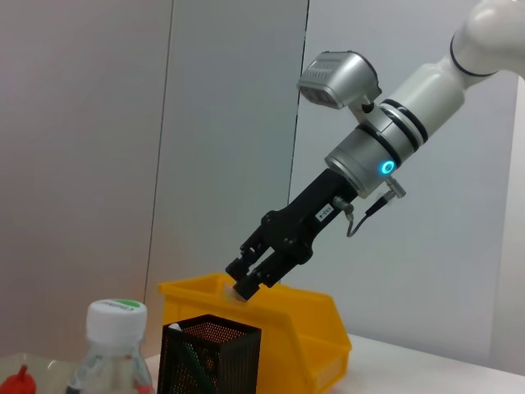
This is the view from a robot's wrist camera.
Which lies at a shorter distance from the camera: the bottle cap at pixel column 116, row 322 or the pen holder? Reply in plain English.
Should be the bottle cap.
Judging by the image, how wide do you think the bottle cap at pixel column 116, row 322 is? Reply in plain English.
It's about 3.2 centimetres across.
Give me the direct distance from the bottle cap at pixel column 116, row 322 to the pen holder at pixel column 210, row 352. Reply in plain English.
20.5 centimetres
